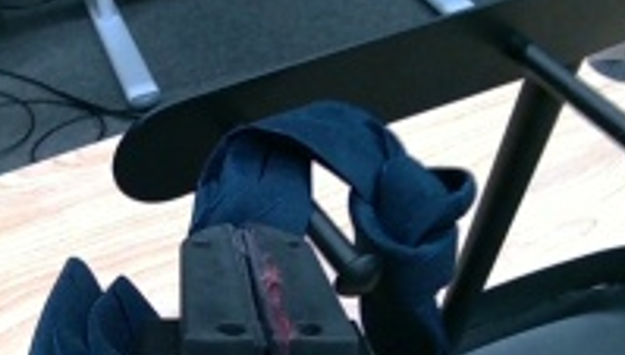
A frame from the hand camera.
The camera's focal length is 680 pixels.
The dark blue cloth located at (387, 205) lies at roughly eleven centimetres from the camera.
In the depth comparison of point (378, 29) and point (469, 92), the closer one is point (469, 92).
Relative to the camera, point (519, 14) sits at a depth of sixteen centimetres.
